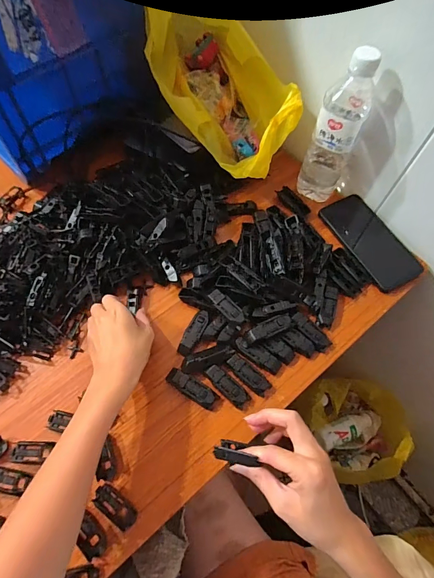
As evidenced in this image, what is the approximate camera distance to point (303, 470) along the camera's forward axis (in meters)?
0.291

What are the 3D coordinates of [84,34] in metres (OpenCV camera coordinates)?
(-0.180, -0.347, 0.459)

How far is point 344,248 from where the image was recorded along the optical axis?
0.510 meters

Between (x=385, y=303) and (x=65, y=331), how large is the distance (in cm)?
43.7

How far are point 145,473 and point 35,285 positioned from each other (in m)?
0.256

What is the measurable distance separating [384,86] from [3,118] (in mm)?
492

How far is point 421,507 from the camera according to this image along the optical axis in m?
0.879

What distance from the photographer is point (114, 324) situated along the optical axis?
1.227 ft

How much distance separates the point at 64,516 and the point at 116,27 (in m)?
0.589

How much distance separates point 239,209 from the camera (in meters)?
0.535

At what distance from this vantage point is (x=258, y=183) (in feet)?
1.891

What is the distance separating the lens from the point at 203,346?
1.440 ft

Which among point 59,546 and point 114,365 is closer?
point 59,546

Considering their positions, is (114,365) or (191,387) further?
(191,387)

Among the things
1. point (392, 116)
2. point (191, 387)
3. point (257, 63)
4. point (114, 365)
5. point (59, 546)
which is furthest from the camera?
point (257, 63)

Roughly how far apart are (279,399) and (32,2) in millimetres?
556

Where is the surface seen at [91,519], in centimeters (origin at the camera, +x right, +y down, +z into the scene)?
(-12.9, 23.7, 34.6)

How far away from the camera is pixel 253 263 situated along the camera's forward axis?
1.504 ft

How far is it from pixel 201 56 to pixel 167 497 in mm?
670

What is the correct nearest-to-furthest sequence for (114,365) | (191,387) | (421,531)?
(114,365) → (191,387) → (421,531)

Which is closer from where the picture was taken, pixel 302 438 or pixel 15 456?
pixel 302 438

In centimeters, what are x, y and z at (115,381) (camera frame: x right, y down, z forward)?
(-10.1, 9.3, 33.8)

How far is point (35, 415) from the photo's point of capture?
0.393 m
